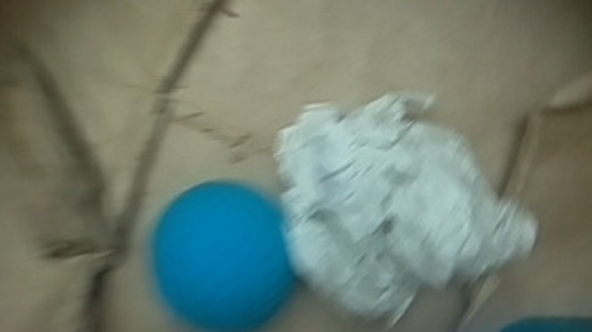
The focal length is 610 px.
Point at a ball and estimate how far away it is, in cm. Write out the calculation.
Pixel: (224, 270)
Edges: (153, 271), (287, 245)
Size in pixels = sqrt((287 - 153)^2 + (271 - 245)^2) = 136 px
True size ≈ 3.5 cm
Depth = focal length * true size / size in pixels = 610 * 3.5 / 136 = 15.7 cm
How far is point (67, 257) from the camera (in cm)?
17.9
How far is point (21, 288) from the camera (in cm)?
18.5
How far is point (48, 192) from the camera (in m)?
0.175
